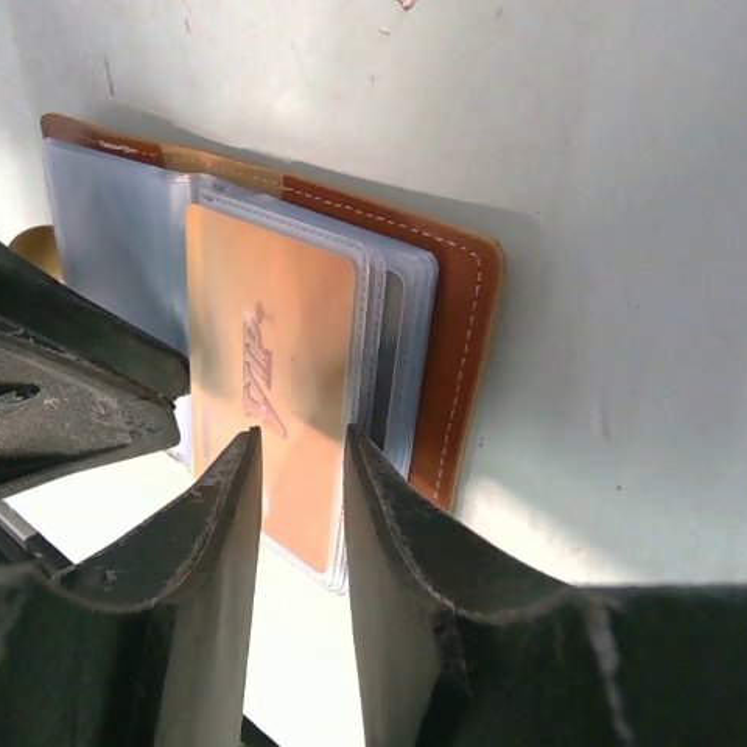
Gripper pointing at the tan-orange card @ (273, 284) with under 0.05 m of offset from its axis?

yep

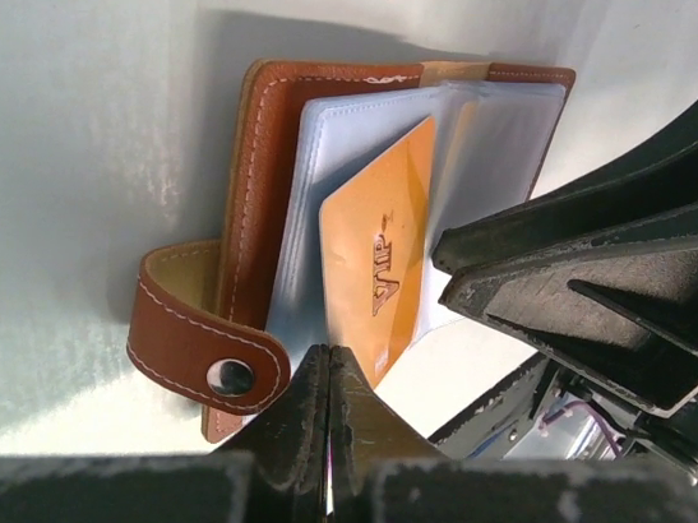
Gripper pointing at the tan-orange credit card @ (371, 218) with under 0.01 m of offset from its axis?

nope

